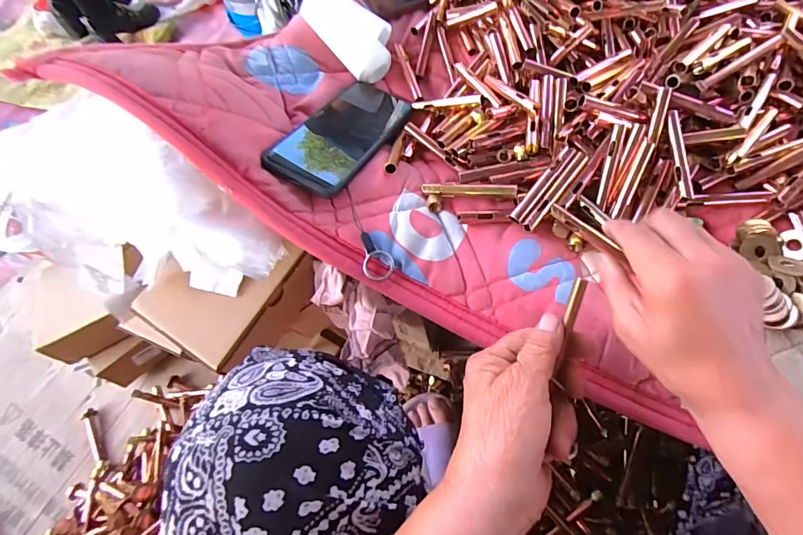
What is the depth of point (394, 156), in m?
0.381
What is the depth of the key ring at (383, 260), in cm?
32.6
